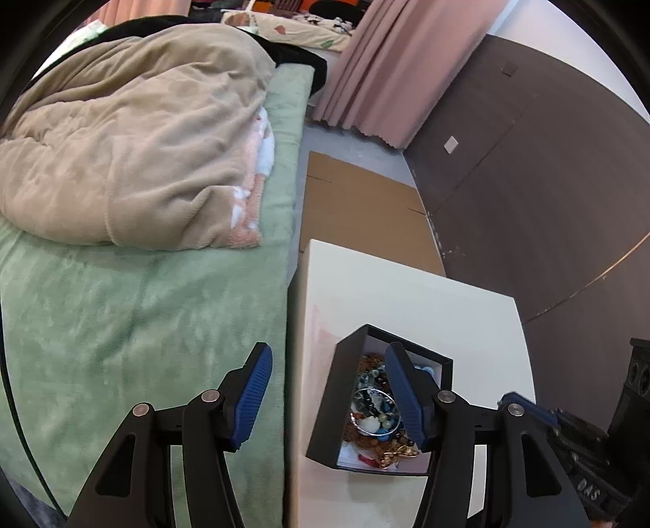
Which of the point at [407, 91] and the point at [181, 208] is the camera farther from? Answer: The point at [407, 91]
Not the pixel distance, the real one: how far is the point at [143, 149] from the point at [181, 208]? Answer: Roughly 3.6 inches
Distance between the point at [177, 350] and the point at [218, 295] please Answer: Roughly 2.6 inches
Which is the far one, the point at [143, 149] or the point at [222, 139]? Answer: The point at [222, 139]
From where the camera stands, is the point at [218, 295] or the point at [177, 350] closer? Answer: The point at [177, 350]
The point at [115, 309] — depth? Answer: Roughly 6.8 inches
